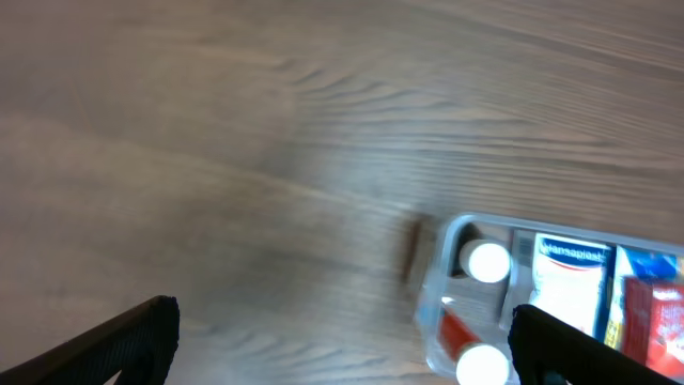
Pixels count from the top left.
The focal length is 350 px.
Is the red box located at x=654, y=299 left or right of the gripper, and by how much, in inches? Right: 11.3 inches
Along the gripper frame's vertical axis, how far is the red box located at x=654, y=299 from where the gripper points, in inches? Down: 6.1 inches
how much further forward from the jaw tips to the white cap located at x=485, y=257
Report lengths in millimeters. 137 millimeters
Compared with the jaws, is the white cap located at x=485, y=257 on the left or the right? Right
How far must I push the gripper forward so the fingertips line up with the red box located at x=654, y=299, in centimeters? 17.1 centimeters
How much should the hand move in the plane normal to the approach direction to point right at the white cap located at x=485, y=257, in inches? Right: 4.1 inches / down: 3.2 inches
